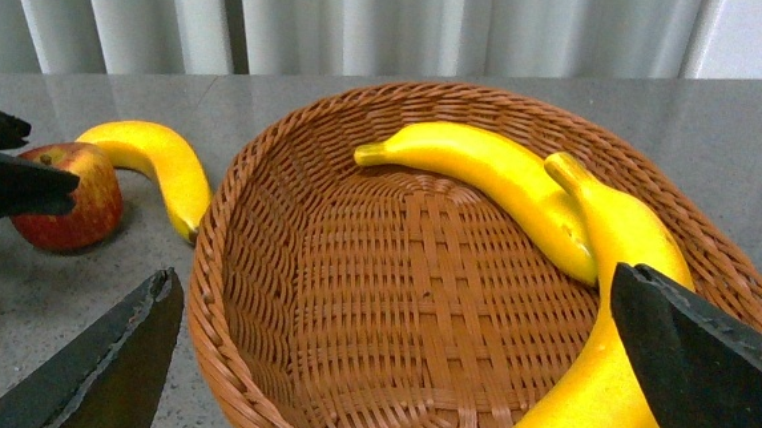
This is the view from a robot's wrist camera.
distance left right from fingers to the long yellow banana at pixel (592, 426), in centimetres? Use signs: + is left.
-8.0
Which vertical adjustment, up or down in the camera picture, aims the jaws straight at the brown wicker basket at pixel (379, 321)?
down
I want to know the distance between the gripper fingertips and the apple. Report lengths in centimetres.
28.6
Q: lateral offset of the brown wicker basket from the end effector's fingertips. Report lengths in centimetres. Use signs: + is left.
-1.4
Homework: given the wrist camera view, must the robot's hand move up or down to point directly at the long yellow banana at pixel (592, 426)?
down
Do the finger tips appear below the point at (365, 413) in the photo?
no
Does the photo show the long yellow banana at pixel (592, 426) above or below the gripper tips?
below
